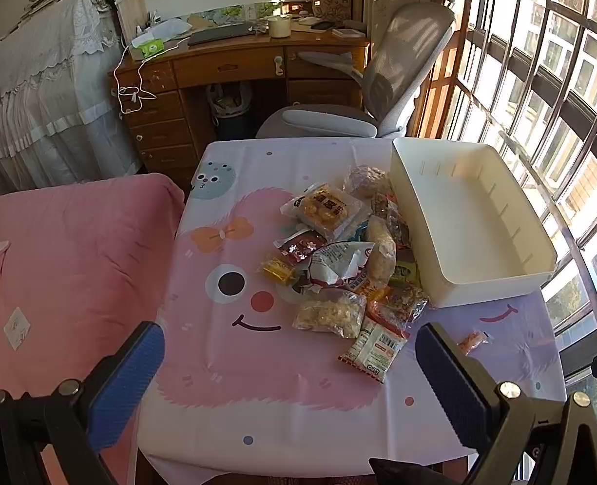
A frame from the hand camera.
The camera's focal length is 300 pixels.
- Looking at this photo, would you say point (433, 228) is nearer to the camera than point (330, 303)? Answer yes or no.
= No.
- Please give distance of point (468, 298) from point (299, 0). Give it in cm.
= 164
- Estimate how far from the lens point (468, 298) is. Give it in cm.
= 38
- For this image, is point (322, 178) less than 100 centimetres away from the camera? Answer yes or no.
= Yes.
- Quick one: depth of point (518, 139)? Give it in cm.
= 58
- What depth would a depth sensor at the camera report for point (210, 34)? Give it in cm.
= 111
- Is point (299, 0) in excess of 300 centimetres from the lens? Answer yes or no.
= No.
